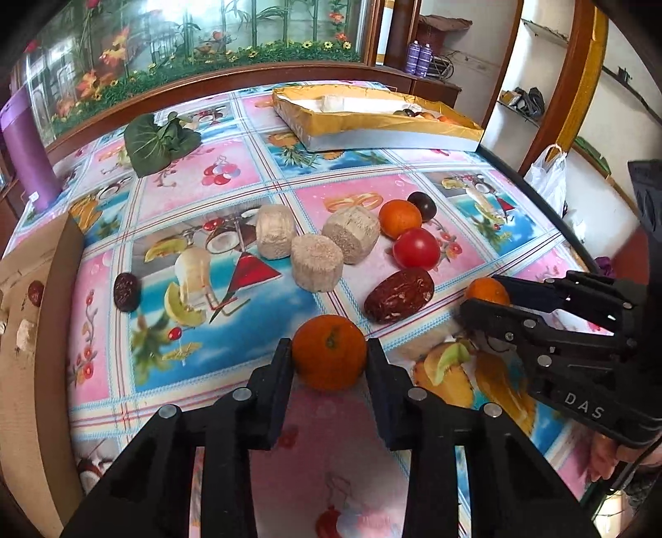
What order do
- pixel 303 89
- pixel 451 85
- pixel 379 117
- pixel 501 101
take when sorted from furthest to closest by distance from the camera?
pixel 451 85
pixel 501 101
pixel 303 89
pixel 379 117

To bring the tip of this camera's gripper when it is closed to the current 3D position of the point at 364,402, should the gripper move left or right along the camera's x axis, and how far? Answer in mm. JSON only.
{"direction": "right", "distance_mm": 18}

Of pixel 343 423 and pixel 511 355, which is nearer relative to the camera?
pixel 343 423

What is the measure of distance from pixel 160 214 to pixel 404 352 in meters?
0.222

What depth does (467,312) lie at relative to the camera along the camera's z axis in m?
0.137

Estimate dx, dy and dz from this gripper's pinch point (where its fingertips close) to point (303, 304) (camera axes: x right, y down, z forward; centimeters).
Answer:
(-1.5, -2.0, 1.9)

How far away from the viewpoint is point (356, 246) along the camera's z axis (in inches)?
6.00

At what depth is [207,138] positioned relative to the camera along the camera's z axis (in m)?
0.275

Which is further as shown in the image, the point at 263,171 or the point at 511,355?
the point at 263,171

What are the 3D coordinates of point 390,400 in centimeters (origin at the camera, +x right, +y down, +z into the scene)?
(2.0, 4.1, 7.7)

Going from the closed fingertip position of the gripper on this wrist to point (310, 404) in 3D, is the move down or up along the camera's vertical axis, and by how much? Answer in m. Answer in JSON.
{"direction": "down", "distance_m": 0.029}

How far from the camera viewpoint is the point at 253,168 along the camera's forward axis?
230 mm

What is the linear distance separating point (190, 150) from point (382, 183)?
0.762 feet

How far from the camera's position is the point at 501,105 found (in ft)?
2.631

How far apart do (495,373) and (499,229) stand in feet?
0.509

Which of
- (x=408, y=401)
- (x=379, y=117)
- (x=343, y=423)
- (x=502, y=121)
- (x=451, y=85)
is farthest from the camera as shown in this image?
(x=451, y=85)

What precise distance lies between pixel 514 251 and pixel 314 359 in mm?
218

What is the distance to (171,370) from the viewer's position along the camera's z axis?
116mm

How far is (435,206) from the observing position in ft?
0.638

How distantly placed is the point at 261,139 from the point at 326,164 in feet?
0.336

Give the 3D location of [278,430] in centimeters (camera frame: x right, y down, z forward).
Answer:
(-1.7, 5.1, 7.3)

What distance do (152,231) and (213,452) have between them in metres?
0.189

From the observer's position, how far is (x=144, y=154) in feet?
0.690

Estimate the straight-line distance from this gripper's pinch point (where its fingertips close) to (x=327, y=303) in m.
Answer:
0.029

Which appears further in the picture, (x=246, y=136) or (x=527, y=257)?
(x=246, y=136)

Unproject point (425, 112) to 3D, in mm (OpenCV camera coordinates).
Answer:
(160, -278, 339)

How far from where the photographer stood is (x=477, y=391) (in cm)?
12.4
